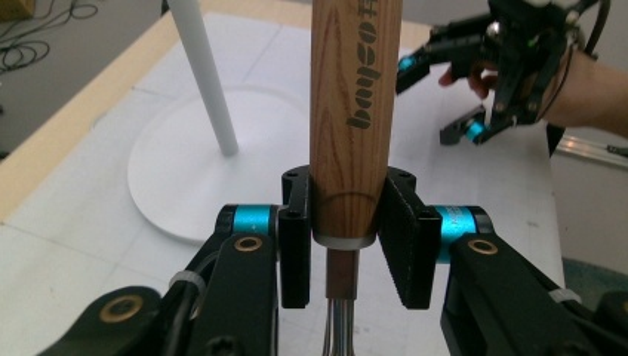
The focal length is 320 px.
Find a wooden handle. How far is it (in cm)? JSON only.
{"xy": [356, 25], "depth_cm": 8.1}
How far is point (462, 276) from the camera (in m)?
0.07
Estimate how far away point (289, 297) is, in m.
0.09
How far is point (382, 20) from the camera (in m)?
0.08
